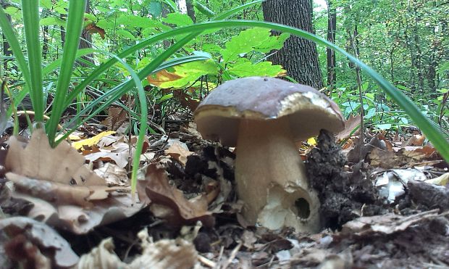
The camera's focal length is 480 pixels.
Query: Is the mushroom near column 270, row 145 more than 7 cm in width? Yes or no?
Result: Yes
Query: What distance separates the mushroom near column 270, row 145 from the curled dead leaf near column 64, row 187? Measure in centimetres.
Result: Around 14.9 cm
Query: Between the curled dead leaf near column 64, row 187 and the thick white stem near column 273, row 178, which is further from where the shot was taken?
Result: The thick white stem
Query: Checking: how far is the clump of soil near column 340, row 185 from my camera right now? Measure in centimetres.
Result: Around 34.5 cm
